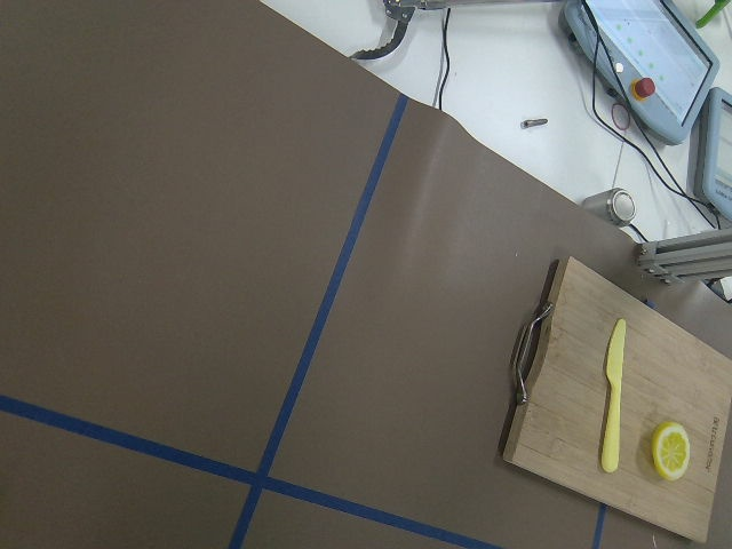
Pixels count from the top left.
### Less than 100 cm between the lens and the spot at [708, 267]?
yes

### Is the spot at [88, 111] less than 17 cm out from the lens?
no

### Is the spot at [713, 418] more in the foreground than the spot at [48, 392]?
no

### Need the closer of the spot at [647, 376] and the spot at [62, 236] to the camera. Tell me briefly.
The spot at [62, 236], it seems.

